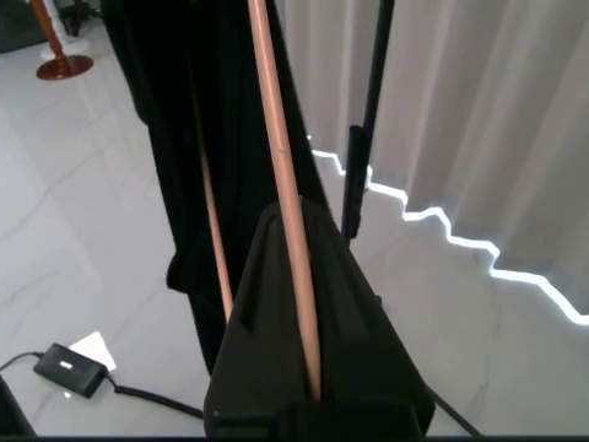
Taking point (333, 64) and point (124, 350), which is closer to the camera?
point (124, 350)

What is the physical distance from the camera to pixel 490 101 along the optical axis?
1.176 meters

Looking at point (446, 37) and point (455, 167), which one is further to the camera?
point (455, 167)

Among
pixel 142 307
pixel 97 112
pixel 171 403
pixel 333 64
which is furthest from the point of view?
pixel 97 112

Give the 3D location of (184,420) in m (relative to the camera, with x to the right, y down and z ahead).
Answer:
(-0.290, 0.526, 1.015)

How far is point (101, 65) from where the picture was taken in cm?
244.4

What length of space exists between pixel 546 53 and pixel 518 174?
355 millimetres

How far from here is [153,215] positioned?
1.539 metres

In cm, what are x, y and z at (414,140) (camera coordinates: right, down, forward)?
(41.9, -28.4, 143.7)

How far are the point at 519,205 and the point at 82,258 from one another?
4.797 feet

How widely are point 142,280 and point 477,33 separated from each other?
1.254 meters

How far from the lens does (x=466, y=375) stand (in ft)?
3.772

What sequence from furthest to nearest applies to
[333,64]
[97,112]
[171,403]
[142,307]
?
[97,112] → [333,64] → [142,307] → [171,403]

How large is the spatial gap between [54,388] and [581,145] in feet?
5.075

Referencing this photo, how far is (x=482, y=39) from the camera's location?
1098 millimetres

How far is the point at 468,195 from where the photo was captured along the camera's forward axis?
135.3cm

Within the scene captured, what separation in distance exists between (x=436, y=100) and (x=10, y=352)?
1.484 m

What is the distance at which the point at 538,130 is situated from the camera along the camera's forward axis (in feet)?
3.686

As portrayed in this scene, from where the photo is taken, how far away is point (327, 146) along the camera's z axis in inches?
71.66

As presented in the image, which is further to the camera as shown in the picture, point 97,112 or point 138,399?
point 97,112

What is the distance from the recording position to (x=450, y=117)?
4.109 ft

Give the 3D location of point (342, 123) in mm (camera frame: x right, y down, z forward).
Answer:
(197, -404, 1660)

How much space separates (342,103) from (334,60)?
16.6 centimetres
